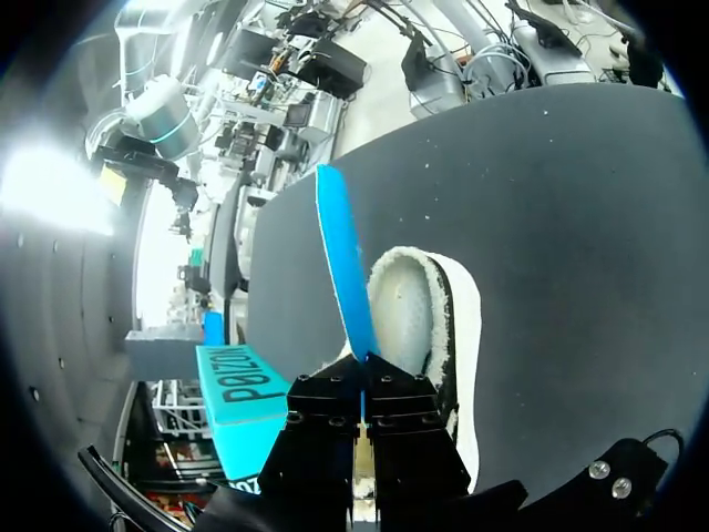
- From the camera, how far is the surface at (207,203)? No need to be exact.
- Around 424 cm.
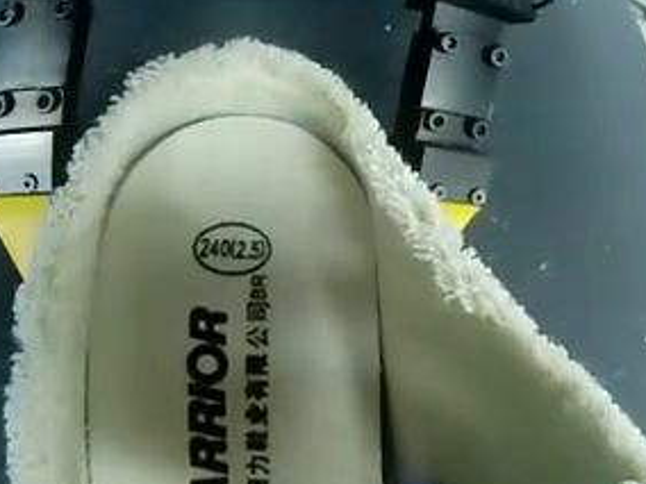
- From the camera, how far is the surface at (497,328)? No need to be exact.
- Around 8 cm.
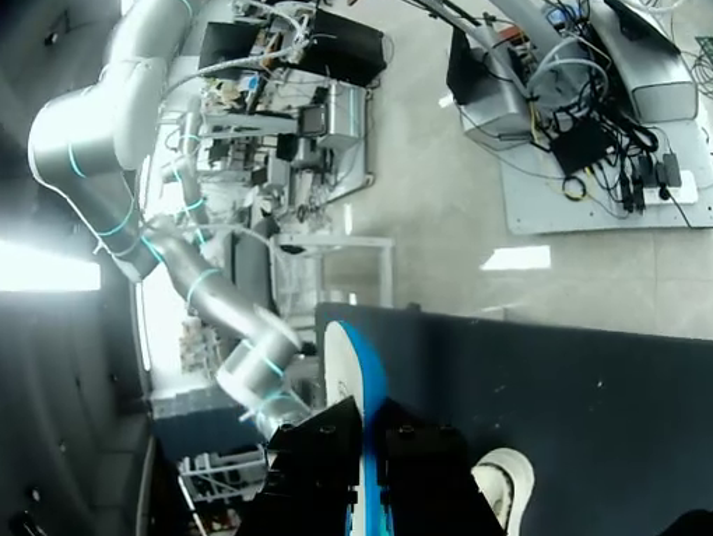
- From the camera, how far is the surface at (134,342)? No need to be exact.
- Around 393 cm.
